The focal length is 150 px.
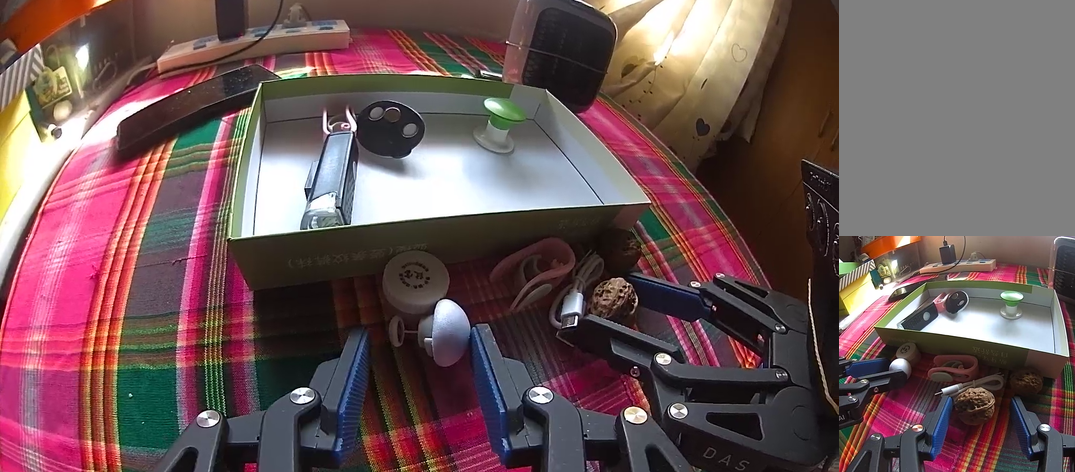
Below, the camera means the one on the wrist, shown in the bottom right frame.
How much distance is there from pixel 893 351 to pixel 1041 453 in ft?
0.66

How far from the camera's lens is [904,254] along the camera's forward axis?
19.32 inches

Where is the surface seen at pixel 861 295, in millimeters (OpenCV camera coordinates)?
(-350, -208, 417)

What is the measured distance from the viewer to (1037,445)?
0.06 meters

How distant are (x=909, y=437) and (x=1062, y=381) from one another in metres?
0.14

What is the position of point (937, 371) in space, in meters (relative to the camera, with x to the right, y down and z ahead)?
(-0.018, 0.016, 0.139)

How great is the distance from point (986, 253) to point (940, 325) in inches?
17.28

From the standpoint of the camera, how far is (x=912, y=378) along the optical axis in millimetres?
159

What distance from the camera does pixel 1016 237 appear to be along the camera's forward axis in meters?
0.36

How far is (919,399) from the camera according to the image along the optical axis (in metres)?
0.14

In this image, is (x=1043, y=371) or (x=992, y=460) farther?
(x=1043, y=371)

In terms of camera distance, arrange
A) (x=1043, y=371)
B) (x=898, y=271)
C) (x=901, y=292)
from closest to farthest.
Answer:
(x=1043, y=371) < (x=901, y=292) < (x=898, y=271)

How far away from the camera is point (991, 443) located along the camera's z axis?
9.9cm

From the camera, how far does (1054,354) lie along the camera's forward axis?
0.10 m

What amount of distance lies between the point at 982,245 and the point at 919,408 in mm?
569

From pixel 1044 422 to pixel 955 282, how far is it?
24.9cm

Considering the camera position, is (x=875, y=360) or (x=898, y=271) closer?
(x=875, y=360)

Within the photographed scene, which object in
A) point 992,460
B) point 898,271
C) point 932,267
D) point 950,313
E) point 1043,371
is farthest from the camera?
point 898,271

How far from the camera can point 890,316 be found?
212 mm

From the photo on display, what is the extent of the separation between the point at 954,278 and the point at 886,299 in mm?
197

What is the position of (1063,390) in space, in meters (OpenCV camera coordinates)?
(0.101, 0.035, 0.112)

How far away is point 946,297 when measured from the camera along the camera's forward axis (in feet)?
0.78
